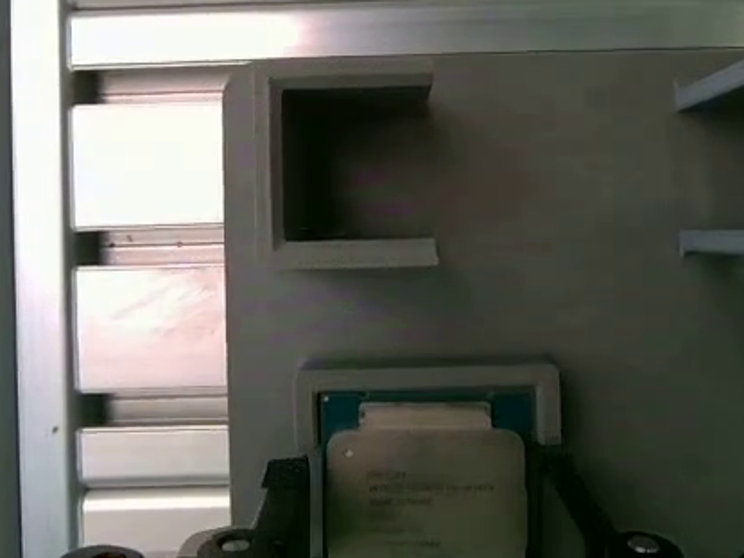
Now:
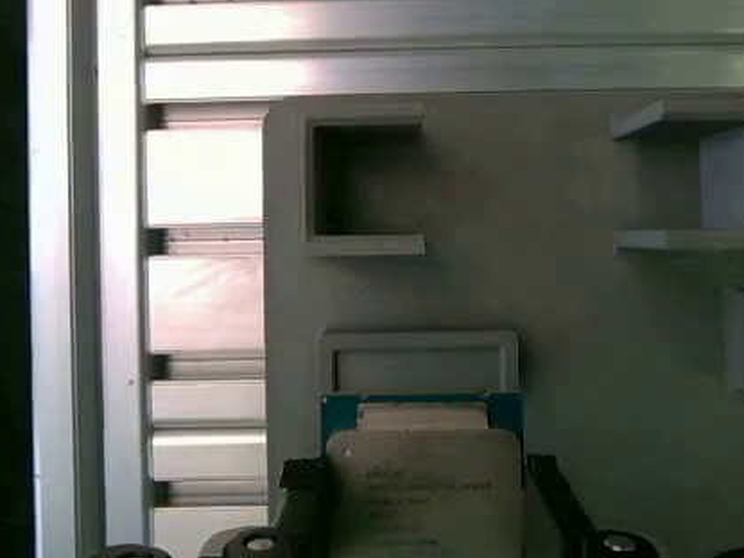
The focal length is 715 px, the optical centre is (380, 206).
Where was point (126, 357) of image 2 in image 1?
[49, 398]
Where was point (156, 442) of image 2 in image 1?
[88, 506]
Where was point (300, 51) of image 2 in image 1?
[270, 2]
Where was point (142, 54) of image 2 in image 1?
[68, 8]
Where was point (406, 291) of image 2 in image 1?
[409, 311]
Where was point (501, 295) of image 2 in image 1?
[533, 315]
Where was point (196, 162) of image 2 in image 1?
[137, 145]
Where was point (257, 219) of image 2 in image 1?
[216, 218]
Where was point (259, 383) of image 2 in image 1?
[220, 429]
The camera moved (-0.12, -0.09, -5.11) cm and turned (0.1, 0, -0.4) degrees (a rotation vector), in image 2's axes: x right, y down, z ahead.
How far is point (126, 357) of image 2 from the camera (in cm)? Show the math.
Match in image 1: (49, 398)
Lens distortion: small
Corrected for the turn = (49, 398) rotated by (-0.1, 0, 0.4) degrees = (48, 397)
Parallax in x = 48 - 126 = -78 px
Pixels from centre = 48 - 380 = -332 px
Depth = (focal length * move right - pixels from centre * move ahead) / parallax = (715 * (-0.12) - (-332) * (-5.11)) / (-78) = (-85.8 - 1696.52) / (-78) = -1782.32 / (-78) = 22.9 cm
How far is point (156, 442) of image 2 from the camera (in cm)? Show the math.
Match in image 1: (88, 506)
Lens distortion: small
Corrected for the turn = (88, 506) rotated by (-0.1, 0, 0.4) degrees = (86, 505)
Parallax in x = 86 - 156 = -70 px
Pixels from centre = 86 - 380 = -294 px
Depth = (focal length * move right - pixels from centre * move ahead) / parallax = (715 * (-0.12) - (-294) * (-5.11)) / (-70) = (-85.8 - 1502.34) / (-70) = -1588.14 / (-70) = 22.7 cm
